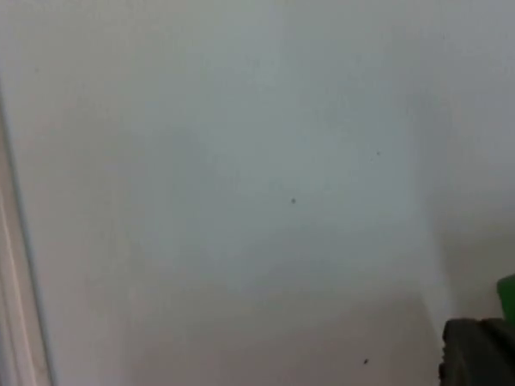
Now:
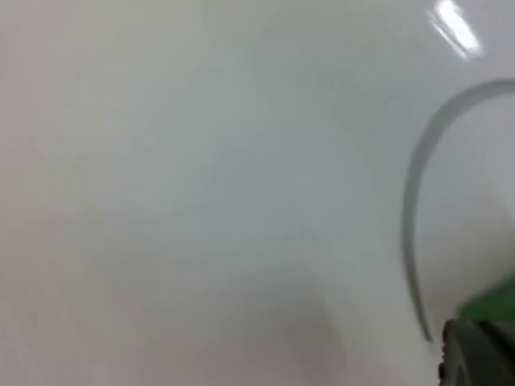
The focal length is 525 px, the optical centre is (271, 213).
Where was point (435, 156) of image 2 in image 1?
out of view
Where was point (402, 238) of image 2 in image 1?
out of view
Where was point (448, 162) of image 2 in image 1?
out of view
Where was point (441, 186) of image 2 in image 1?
out of view
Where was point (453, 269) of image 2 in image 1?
out of view
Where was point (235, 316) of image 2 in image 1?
out of view
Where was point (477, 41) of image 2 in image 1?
out of view
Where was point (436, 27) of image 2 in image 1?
out of view
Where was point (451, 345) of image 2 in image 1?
on the gripper
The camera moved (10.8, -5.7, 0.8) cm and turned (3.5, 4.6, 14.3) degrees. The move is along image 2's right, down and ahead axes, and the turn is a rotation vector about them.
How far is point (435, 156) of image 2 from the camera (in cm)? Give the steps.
Match in image 1: out of view, so can't triangulate
Depth by eye ~ 20.3 cm
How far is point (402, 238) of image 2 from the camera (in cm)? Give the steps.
Match in image 1: out of view, so can't triangulate
Depth by eye ~ 19.0 cm
